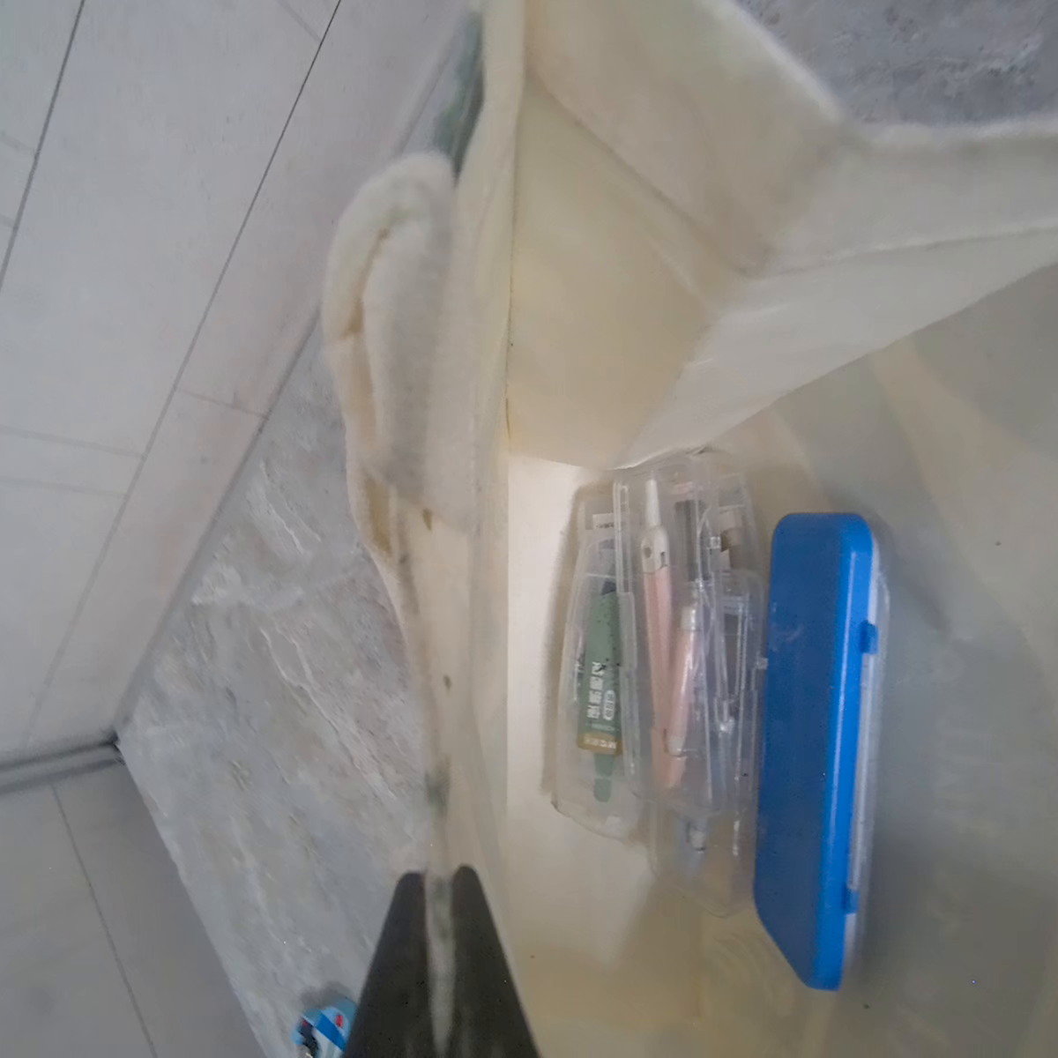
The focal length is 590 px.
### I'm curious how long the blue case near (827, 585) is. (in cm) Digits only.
18.0

